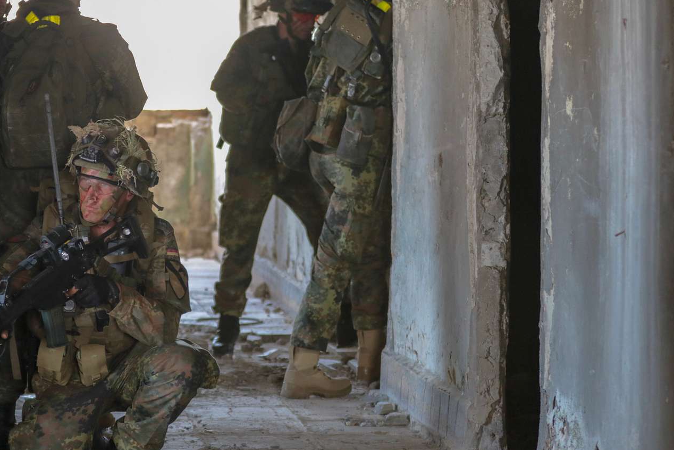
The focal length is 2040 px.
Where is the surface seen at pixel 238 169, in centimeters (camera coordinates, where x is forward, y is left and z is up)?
(1203, 58, 33)

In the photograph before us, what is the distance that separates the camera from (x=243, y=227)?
12033 millimetres

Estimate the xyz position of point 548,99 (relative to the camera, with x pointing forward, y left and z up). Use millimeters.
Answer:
(6348, -658, 391)

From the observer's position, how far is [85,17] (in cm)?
869

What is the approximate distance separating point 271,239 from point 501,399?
9765 millimetres

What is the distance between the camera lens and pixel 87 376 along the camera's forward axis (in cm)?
710

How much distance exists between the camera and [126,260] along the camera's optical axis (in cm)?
726

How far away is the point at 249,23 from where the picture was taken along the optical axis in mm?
18317

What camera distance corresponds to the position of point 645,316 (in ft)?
17.8

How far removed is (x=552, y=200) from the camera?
6321 mm

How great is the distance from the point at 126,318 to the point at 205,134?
16.9m

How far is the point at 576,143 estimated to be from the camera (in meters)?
6.02

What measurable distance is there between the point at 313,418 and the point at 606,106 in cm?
385

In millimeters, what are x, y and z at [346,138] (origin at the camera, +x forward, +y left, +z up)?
(9649, -47, 412)

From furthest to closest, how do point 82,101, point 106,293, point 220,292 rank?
1. point 220,292
2. point 82,101
3. point 106,293

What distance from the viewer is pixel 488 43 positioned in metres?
7.66

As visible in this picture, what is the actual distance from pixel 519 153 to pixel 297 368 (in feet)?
6.59

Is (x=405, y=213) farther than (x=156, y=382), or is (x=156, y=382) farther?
(x=405, y=213)

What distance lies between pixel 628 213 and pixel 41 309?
2194 millimetres

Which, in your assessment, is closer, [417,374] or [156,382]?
[156,382]

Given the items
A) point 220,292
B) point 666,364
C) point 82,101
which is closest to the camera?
point 666,364

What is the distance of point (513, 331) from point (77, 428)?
2.48 m

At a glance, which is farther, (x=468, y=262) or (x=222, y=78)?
(x=222, y=78)
